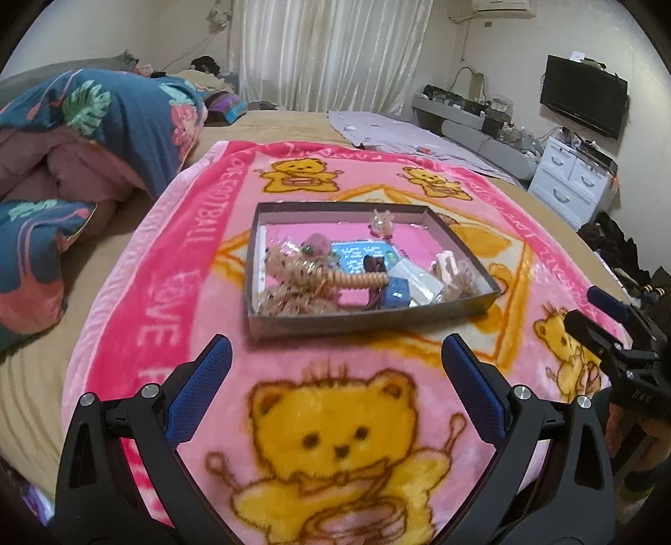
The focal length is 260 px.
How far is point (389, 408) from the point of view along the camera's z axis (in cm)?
19.9

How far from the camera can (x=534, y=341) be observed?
267mm

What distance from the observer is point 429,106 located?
2316mm

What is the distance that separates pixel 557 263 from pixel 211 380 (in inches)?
26.99

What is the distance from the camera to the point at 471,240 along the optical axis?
454mm

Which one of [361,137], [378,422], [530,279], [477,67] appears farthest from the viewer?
[477,67]

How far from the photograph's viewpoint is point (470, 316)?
0.978 feet

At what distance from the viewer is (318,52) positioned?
1.949 metres

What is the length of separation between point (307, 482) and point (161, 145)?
21.32 inches

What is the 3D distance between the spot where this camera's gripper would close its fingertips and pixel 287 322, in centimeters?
10.7

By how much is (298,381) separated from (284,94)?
2807 mm

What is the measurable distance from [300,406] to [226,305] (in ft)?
0.467

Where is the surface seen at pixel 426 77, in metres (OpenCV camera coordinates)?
(1.098, -2.271, 2.332)

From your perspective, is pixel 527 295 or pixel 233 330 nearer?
pixel 233 330

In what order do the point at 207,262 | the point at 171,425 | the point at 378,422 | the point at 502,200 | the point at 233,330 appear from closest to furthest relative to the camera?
the point at 171,425 → the point at 378,422 → the point at 233,330 → the point at 207,262 → the point at 502,200

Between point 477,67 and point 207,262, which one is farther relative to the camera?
point 477,67

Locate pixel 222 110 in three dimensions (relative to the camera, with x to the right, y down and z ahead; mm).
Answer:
(-546, -767, 1006)

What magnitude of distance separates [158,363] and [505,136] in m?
2.556

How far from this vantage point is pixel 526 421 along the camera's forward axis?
5.0cm

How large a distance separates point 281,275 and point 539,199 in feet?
6.128

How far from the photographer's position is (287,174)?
0.572m

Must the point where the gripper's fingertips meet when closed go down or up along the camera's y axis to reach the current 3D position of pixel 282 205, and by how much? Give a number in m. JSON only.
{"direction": "up", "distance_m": 0.132}

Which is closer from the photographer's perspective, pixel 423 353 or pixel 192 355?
pixel 192 355

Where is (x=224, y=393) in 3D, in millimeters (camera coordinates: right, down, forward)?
(-97, 111, 192)

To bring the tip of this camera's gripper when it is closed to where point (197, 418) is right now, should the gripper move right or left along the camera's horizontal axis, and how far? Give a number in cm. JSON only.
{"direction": "left", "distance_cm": 5.0}

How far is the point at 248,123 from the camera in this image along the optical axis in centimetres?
107.7

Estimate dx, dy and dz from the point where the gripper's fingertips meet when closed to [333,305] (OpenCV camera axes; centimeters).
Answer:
(-0.1, 0.5, 13.8)
